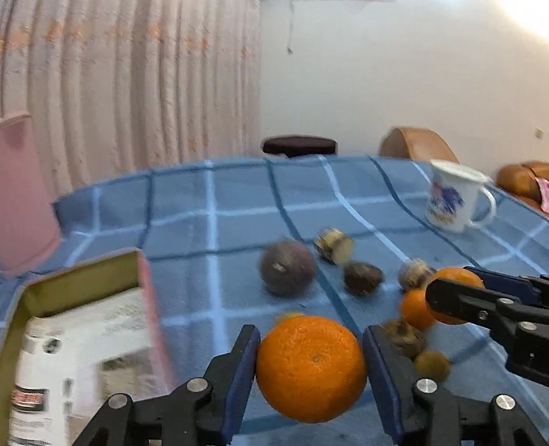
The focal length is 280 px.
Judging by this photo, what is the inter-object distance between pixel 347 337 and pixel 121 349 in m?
0.184

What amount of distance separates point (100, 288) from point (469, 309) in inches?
11.74

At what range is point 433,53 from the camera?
184.2 cm

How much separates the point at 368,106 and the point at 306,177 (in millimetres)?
2224

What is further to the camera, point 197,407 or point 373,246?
point 373,246

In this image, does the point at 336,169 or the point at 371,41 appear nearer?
the point at 336,169

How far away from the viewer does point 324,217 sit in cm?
39.4

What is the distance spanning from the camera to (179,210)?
410 mm

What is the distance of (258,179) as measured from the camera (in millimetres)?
461

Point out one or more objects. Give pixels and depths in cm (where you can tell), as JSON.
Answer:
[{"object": "dark brown fruit", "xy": [363, 279], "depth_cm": 23.3}, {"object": "pink container", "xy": [11, 195]}, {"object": "white mug", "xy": [455, 203], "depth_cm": 34.6}, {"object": "purple round fruit", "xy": [286, 267], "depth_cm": 22.1}, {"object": "open pink tin", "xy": [80, 355], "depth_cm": 17.1}]

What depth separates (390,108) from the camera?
7.312ft

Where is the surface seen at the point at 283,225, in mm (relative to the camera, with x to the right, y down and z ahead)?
(13, 3, 375)

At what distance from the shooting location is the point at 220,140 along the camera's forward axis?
6.879 feet

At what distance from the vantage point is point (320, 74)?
2.301 m

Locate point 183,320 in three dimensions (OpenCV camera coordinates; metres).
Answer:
(-0.079, 0.080, 0.216)

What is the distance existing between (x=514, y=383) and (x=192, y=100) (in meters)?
1.920

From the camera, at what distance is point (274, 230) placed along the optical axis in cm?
35.9

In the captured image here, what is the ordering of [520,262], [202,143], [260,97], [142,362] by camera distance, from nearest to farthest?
1. [142,362]
2. [520,262]
3. [202,143]
4. [260,97]
